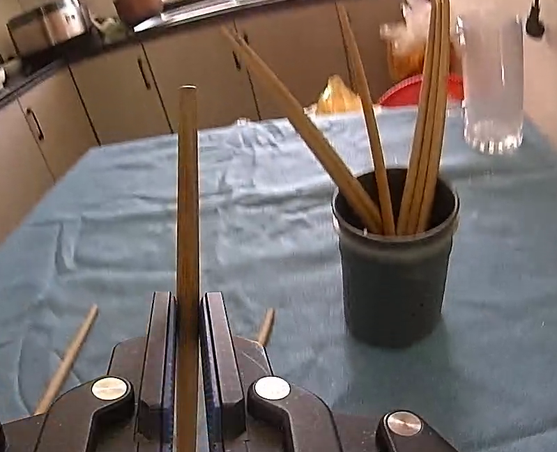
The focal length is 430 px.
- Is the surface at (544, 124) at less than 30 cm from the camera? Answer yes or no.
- no
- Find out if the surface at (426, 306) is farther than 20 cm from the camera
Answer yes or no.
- yes
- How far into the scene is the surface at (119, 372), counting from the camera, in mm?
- 83 mm
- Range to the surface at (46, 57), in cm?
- 148.8 cm
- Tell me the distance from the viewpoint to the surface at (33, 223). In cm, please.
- 50.7 cm
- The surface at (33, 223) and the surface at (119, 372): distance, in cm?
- 51.7 cm
